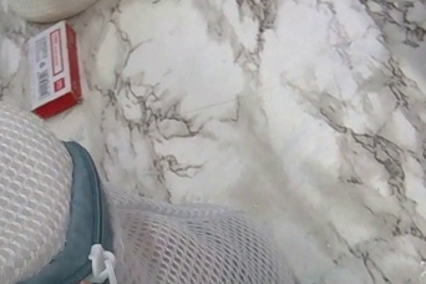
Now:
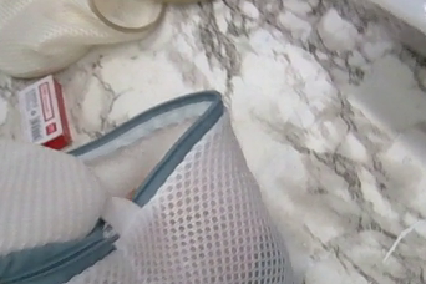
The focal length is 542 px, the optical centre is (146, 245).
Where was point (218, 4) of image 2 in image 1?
out of view
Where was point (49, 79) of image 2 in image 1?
[61, 25]
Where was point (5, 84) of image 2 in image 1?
[19, 28]
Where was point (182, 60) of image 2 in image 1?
[209, 7]
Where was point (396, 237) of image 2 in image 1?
out of view
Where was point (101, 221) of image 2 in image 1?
moved
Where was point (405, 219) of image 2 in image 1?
out of view
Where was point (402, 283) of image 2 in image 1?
out of view
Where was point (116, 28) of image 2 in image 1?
out of view
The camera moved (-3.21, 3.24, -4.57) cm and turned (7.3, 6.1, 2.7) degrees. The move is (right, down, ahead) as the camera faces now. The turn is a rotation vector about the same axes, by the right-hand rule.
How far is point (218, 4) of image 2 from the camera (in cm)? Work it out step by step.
Match in image 1: out of view, so can't triangulate
Depth by eye ≈ 43.2 cm
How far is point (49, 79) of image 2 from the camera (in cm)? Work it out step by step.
Match in image 1: (61, 25)
Lens distortion: small
Without the rotation = (61, 25) rotated by (-7.3, -6.1, -2.7) degrees = (-3, 103)
Shift in x = -3 - 49 = -52 px
Pixels from centre = -3 - 146 = -149 px
Depth = (focal length * move right - pixels from centre * move ahead) / shift = (542 * (-3.21) - (-149) * (-4.57)) / (-52) = (-1739.82 - 680.93) / (-52) = -2420.75 / (-52) = 46.6 cm
